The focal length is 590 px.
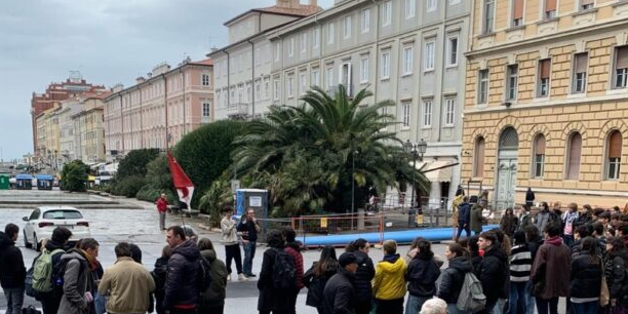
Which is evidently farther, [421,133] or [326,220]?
[421,133]

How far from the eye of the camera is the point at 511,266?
8956 mm

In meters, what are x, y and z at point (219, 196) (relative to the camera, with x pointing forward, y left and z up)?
(27.91, 4.49, -1.87)

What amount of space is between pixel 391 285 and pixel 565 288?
2.34m

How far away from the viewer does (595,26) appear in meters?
25.7

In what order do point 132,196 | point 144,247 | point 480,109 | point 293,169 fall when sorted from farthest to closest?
point 132,196 → point 480,109 → point 293,169 → point 144,247

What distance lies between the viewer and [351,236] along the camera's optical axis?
2152 centimetres

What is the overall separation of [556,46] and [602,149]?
17.7 ft

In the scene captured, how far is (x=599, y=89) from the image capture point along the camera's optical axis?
2598 cm

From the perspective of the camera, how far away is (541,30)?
93.5ft

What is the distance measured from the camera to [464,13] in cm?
3313

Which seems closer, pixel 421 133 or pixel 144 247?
pixel 144 247

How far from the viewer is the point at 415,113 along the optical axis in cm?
3736

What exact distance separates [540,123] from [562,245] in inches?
879

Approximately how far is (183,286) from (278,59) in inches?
1868

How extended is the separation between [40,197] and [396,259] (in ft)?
158

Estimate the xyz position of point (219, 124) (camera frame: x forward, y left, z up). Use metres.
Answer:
(36.32, 5.85, 1.99)

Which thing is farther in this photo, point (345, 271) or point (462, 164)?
point (462, 164)

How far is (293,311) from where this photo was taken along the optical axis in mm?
8464

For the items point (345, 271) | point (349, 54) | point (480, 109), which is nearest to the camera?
point (345, 271)

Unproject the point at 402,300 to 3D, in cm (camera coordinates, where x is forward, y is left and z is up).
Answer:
(811, -122, -197)

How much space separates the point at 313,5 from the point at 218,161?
104ft

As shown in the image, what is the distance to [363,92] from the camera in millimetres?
26533
